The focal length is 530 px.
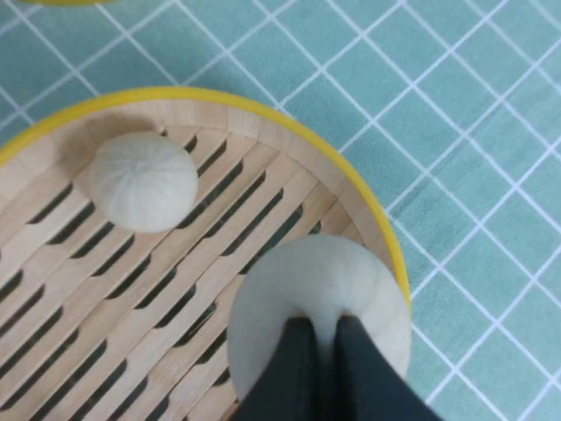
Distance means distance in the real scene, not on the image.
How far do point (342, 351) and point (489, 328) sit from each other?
0.260 m

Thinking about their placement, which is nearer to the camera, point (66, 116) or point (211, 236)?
point (66, 116)

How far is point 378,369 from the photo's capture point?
90mm

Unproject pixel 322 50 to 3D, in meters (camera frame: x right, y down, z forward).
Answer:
(0.028, -0.106, 0.355)

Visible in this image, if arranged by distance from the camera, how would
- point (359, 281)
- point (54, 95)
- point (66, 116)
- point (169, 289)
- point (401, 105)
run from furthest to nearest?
1. point (401, 105)
2. point (54, 95)
3. point (169, 289)
4. point (66, 116)
5. point (359, 281)

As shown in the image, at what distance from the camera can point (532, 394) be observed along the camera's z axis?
31.6 cm

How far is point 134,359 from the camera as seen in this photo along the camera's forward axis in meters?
0.270

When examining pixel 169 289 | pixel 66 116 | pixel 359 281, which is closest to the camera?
pixel 359 281

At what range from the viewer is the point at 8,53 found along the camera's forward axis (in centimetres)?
33.1

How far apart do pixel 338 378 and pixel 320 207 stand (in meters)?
0.201

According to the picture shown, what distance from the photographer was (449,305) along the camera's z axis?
0.324 m

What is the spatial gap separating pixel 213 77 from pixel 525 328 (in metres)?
0.252

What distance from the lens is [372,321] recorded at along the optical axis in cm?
11.6

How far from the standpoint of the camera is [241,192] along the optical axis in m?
0.297

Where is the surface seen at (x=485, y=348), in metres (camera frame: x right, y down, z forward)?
(0.126, 0.085, 0.320)

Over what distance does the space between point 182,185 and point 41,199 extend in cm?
7.8

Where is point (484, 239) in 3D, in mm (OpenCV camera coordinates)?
(131, 19, 337)

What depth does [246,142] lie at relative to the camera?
0.955 ft

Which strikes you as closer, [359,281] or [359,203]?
[359,281]

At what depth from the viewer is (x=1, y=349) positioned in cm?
26.5

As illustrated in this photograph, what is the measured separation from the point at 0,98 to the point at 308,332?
29.2cm

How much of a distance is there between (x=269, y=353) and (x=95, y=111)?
0.185 metres
